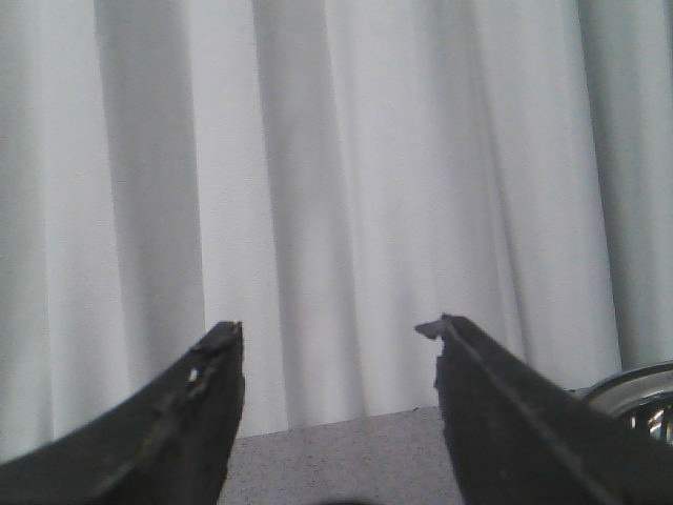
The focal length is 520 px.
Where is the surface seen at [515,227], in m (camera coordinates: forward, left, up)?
(0.633, -0.217, 0.005)

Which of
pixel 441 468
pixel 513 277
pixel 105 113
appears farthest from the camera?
pixel 513 277

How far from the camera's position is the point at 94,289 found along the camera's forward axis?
59.0cm

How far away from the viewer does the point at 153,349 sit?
1.996 ft

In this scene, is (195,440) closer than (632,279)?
Yes

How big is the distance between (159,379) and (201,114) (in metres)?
0.551

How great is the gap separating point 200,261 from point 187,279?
0.027m

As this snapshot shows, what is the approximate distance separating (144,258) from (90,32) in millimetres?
255

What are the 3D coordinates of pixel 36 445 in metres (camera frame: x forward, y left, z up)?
(0.626, 0.360, -0.256)

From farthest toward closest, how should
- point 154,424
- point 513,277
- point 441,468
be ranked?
point 513,277 → point 441,468 → point 154,424

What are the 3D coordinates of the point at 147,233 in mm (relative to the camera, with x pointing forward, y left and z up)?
(601, 219, -2)

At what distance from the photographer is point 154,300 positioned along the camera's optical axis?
606 millimetres

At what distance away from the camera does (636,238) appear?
0.651 m

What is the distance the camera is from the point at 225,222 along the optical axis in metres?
0.601

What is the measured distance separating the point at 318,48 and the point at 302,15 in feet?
0.136

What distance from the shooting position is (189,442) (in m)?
0.077

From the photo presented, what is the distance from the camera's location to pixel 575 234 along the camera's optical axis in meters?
0.622

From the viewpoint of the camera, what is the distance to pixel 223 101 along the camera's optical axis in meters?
0.592

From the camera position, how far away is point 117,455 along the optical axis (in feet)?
0.204

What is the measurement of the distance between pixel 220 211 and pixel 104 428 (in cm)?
54.5

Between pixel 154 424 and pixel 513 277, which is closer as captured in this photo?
pixel 154 424

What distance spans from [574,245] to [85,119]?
1.903 feet

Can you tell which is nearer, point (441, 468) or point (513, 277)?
point (441, 468)
